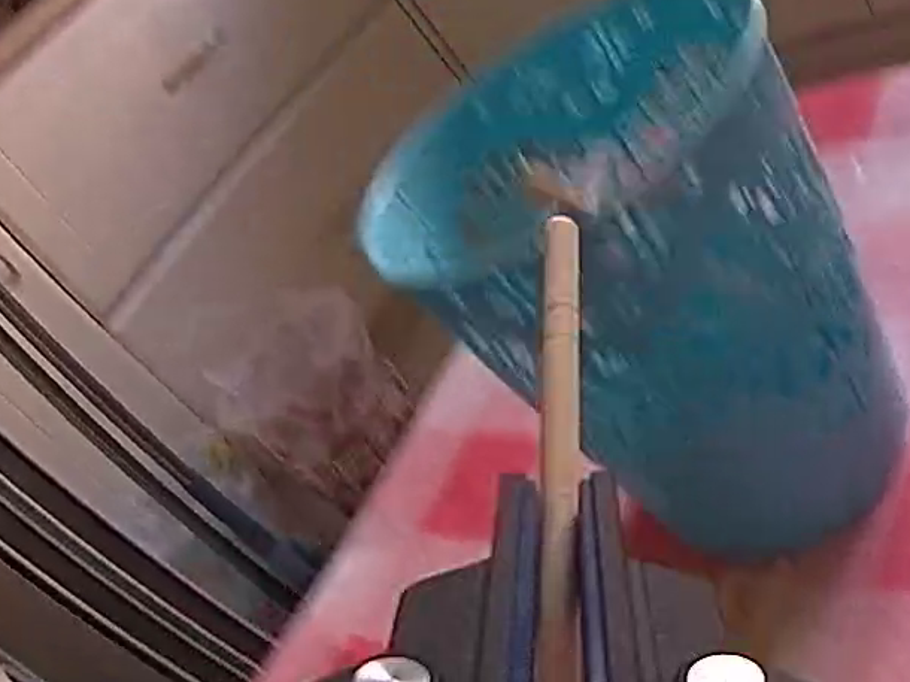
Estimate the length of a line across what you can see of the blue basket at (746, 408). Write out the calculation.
Actual size ≈ 18.5 cm
Edges: (531, 42), (721, 556)
Size in pixels = √((721 − 531)² + (556 − 42)²) = 548 px
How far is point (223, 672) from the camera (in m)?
0.659
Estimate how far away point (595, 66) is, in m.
0.308
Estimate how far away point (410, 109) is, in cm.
156.5
